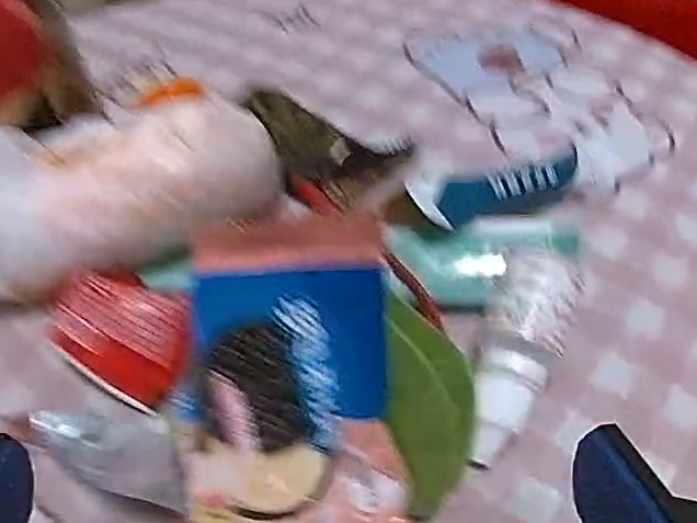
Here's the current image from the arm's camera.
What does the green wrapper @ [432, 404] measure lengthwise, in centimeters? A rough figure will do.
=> About 5 centimeters.
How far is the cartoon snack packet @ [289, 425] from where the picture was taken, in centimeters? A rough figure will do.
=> About 15 centimeters.
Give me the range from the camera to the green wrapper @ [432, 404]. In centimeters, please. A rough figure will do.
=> About 16 centimeters.
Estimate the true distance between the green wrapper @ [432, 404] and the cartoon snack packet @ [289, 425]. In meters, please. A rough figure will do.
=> About 0.03 meters.
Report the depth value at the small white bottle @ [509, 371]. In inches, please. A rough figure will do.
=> About 7 inches.
